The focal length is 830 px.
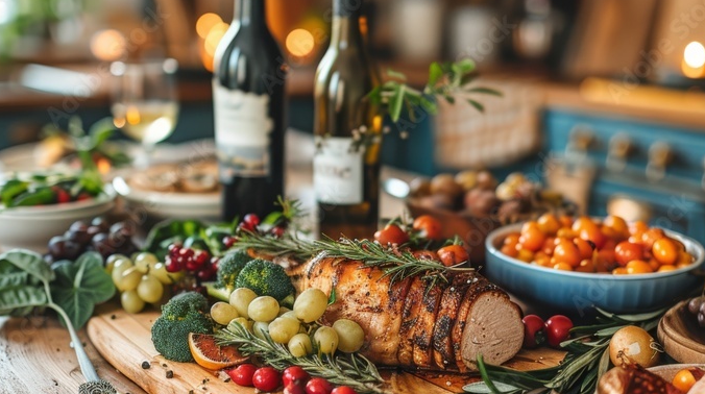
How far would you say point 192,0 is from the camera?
359cm

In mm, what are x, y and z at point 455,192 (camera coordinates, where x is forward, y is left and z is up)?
(1254, -156, 7)

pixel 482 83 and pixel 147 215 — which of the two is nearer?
pixel 147 215

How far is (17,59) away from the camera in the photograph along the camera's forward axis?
3383 mm

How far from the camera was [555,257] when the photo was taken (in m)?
0.99

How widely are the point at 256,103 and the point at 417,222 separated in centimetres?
31

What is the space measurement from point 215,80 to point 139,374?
0.53 meters

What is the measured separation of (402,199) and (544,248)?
1.30 ft

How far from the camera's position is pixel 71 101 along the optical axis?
2674mm

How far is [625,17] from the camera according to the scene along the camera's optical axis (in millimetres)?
3154

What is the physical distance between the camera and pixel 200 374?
86cm

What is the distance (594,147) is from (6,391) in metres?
2.22

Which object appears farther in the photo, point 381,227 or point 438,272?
point 381,227

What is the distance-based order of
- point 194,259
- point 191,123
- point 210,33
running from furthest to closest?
1. point 210,33
2. point 191,123
3. point 194,259

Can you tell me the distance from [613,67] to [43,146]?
2.19m

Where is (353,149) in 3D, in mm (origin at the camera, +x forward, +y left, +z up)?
(1158, -1, 66)

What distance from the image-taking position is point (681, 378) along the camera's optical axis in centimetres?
75

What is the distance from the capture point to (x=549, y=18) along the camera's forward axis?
350 centimetres

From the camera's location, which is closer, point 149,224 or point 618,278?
point 618,278

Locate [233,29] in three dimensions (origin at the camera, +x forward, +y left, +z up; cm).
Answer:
(126, 18, 25)

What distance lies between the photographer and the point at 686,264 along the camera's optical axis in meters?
1.01

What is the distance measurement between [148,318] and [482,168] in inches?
84.0

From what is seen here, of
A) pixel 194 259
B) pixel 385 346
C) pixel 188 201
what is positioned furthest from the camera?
pixel 188 201
